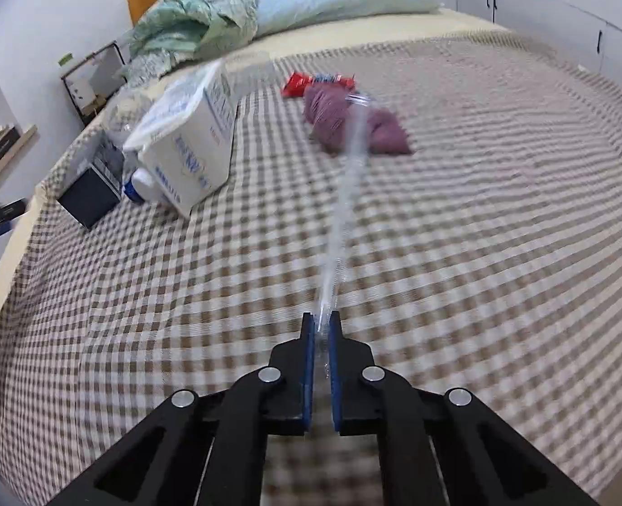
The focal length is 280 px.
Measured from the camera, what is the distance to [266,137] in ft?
0.878

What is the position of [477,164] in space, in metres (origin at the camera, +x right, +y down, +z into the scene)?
(0.143, -0.076, 0.199)

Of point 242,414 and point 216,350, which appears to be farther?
point 216,350

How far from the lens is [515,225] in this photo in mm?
154

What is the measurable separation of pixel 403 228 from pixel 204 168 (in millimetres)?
154

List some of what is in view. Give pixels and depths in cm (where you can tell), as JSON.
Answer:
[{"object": "clear plastic bag", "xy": [346, 189]}, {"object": "carton", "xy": [192, 143], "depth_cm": 18.0}, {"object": "red wrapper", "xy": [299, 84], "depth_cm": 32.5}]

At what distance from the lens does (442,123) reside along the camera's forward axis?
0.246 m

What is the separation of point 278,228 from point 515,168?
21.1 centimetres

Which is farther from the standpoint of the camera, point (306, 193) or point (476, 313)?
point (306, 193)

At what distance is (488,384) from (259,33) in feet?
3.832

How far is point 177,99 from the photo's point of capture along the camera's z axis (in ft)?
0.633

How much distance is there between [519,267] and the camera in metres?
0.136

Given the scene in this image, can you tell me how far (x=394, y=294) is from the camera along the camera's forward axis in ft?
0.472

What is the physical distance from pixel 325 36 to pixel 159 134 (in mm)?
738

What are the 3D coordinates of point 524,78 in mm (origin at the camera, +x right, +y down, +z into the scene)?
(385, -318, 315)

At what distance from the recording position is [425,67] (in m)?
0.357

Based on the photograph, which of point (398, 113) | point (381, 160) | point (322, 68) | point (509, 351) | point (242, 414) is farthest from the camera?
point (322, 68)

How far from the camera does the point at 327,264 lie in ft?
0.531
